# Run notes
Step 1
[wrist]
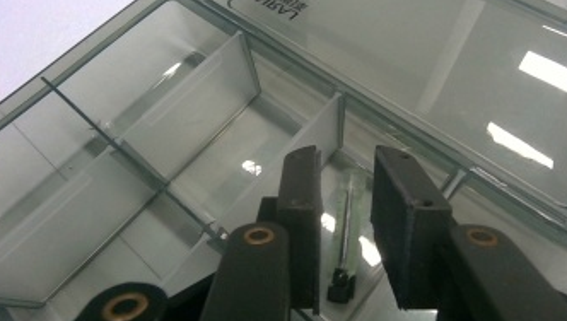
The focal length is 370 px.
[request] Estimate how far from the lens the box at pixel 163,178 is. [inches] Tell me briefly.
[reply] 6.3 in, roughly.
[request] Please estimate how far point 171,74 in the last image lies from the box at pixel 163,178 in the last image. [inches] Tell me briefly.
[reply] Approximately 2.5 in.
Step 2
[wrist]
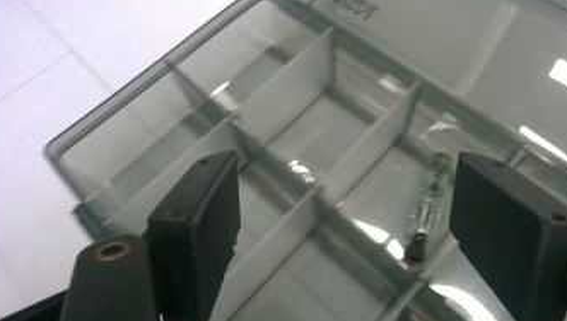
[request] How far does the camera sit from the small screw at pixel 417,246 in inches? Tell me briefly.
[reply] Looks like 6.2 in.
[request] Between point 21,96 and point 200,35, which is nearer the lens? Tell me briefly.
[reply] Point 200,35 is the nearer one.
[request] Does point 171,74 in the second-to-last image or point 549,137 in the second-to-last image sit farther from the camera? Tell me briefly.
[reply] Probably point 171,74 in the second-to-last image.
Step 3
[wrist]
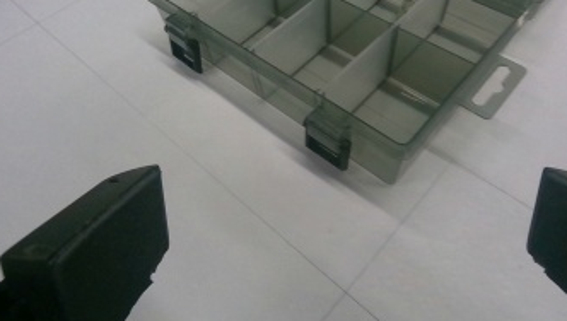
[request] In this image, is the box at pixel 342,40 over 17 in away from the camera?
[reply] No
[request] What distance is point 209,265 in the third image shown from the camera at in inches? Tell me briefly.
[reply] It's 7.2 in away.
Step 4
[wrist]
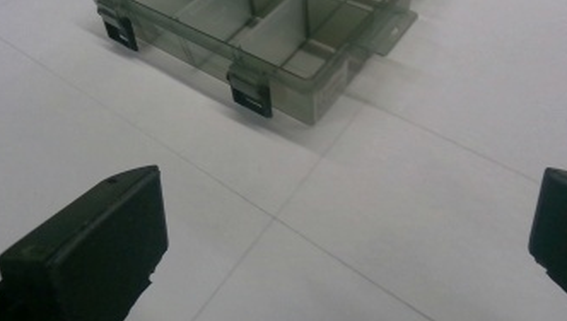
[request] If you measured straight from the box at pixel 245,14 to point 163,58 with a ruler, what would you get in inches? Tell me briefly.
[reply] They're about 2.6 in apart.
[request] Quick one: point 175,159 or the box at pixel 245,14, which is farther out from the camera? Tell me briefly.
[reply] Probably the box at pixel 245,14.
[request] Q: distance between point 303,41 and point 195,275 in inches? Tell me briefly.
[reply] roughly 6.4 in
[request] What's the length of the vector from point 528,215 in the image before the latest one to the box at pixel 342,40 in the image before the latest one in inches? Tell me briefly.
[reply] roughly 5.8 in
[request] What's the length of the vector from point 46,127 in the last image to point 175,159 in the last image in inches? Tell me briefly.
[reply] It's about 3.6 in.
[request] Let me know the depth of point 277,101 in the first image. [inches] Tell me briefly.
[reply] Somewhere near 7.0 in.
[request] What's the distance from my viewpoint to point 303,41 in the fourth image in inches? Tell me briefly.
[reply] Roughly 9.9 in.
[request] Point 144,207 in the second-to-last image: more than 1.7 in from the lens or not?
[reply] Yes
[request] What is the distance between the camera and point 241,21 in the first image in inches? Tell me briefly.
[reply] Around 6.0 in.
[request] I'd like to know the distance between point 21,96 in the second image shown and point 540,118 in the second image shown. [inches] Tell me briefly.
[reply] 11.5 in or so.
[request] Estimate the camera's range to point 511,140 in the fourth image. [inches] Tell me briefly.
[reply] Close to 7.9 in.
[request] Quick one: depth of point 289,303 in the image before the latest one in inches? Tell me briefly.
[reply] Somewhere near 6.7 in.
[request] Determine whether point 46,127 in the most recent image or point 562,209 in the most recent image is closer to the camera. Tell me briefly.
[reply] That would be point 562,209 in the most recent image.
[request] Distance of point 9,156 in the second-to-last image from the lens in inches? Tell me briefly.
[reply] Maybe 9.2 in.
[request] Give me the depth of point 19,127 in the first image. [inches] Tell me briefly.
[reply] Roughly 7.5 in from the viewpoint.
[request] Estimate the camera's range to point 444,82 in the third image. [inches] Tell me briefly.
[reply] About 7.8 in from the camera.
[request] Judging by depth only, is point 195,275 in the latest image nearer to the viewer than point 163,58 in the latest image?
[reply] Yes
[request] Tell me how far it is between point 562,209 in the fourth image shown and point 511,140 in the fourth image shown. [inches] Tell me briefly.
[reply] Just about 5.7 in.
